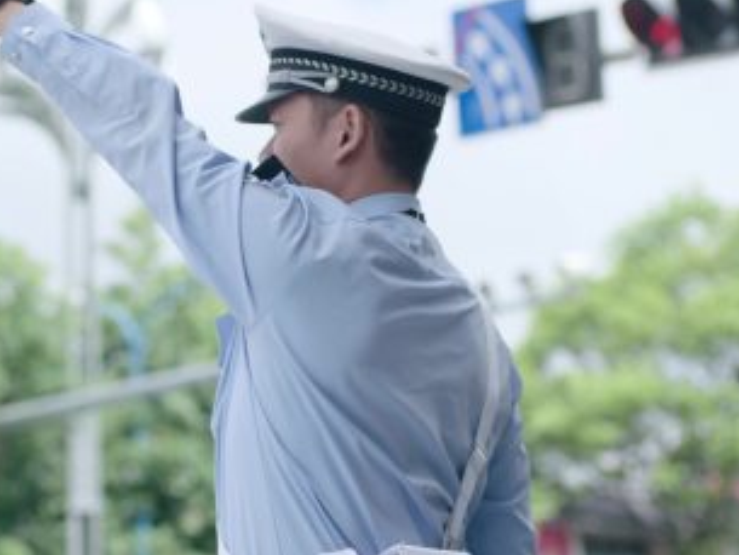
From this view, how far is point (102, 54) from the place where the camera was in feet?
9.46

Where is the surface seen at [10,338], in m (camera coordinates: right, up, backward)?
(-4.46, -0.76, -28.41)

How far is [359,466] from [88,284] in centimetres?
2529

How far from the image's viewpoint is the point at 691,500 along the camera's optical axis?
40225mm

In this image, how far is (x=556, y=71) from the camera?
12.1 metres

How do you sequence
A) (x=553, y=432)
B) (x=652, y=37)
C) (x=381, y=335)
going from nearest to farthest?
(x=381, y=335) < (x=652, y=37) < (x=553, y=432)

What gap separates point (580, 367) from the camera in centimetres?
4011

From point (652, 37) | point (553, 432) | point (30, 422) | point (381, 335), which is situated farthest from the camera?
point (553, 432)

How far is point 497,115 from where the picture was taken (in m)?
12.3

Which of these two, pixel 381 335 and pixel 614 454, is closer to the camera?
pixel 381 335

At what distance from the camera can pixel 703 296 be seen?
129 feet

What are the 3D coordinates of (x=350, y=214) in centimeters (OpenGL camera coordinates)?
(-2, 8, -288)

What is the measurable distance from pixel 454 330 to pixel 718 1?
8631 millimetres

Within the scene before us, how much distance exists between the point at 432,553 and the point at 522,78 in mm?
9608

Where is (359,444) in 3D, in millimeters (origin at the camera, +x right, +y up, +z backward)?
(-12, -204, -2819)

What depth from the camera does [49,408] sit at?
948 inches

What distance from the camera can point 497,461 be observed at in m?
3.08

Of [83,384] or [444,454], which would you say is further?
[83,384]

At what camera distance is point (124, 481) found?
100 feet

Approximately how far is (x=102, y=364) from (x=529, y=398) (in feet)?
31.4

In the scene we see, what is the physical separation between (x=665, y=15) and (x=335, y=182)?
8.82 m

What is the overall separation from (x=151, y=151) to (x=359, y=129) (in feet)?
0.96
